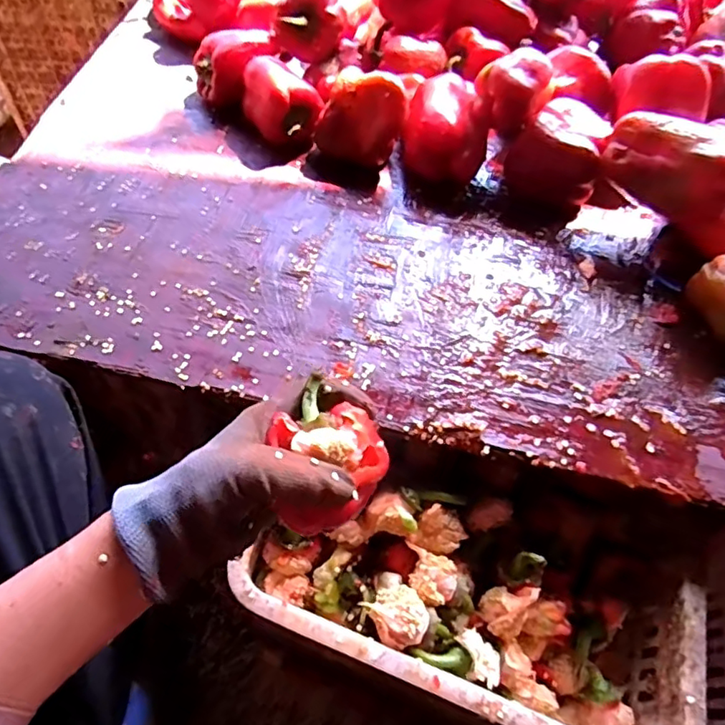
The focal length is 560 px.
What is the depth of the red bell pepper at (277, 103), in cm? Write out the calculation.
Opposite edges: (277, 58), (277, 146)
True size ≈ 9.4 cm
Apparent size = 146 − 58 = 88 px
Depth = focal length × true size / apparent size = 560 × 9.4 / 88 = 59.8 cm
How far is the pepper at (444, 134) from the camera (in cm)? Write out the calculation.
Opposite edges: (445, 72), (444, 181)
True size ≈ 11.2 cm
Apparent size = √((445 − 444)² + (181 − 72)²) = 109 px
Depth = focal length × true size / apparent size = 560 × 11.2 / 109 = 57.5 cm
